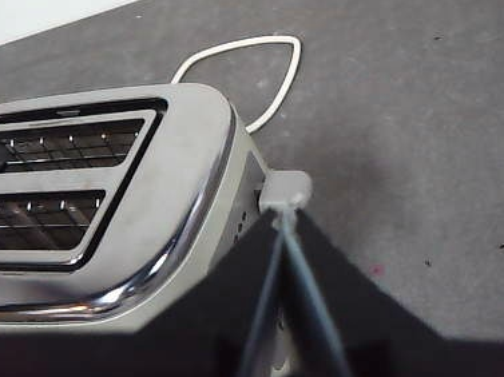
How far away is the toaster from the hand's fingertips in metres?
Answer: The toaster lies roughly 0.233 m from the fingertips.
What is the separation between the fingertips and the button in metres?
Answer: Distance from the claw tips to the button is estimated at 0.209 m.
